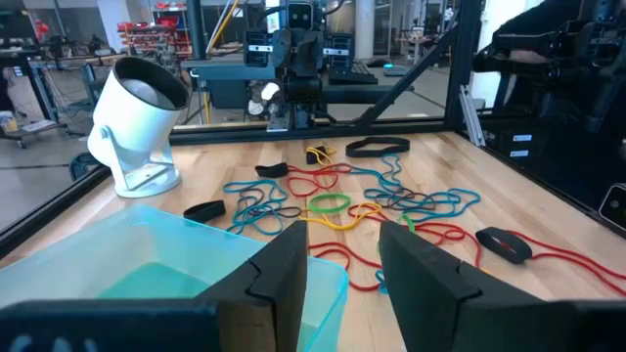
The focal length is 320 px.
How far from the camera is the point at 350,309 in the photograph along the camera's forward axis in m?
0.331

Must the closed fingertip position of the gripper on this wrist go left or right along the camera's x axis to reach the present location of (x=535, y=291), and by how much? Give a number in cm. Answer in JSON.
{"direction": "right", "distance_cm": 23.1}

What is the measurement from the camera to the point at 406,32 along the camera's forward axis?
390.9 cm

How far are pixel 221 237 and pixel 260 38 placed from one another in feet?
1.608

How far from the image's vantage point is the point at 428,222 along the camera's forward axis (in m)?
0.465

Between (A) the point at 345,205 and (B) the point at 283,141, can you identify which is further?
(B) the point at 283,141

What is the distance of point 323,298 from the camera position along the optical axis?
0.277 m

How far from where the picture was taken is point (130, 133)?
46.7 centimetres

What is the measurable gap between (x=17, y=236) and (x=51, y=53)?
400.2 cm

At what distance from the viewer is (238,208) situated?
509mm

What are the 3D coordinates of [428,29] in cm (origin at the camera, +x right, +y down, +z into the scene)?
(139.7, -184.0, 388.8)

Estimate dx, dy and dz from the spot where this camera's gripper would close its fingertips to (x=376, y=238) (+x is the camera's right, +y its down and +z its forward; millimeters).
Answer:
(73, 63, 328)

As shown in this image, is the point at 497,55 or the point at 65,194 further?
the point at 497,55

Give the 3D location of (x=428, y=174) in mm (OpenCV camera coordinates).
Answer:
(211, -8, 591)

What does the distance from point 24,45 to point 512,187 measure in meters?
4.326

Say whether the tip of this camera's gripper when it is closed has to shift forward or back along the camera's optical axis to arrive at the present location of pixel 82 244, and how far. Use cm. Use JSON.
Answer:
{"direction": "forward", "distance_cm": 19.5}

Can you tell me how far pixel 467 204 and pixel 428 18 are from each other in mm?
4100

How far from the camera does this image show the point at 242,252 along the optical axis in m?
0.311

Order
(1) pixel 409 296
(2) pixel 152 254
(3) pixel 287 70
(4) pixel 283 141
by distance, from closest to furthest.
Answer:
(1) pixel 409 296 < (2) pixel 152 254 < (3) pixel 287 70 < (4) pixel 283 141

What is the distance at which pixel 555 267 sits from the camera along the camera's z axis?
378mm

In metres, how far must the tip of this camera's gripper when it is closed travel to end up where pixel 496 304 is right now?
0.058

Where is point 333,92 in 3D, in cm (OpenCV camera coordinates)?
(4.4, -22.0, 80.8)

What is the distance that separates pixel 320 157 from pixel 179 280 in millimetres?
392

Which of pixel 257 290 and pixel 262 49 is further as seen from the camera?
pixel 262 49

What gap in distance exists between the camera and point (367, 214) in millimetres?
487

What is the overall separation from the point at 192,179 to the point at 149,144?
0.125m

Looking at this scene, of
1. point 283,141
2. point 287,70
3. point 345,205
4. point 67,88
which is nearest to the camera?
point 345,205
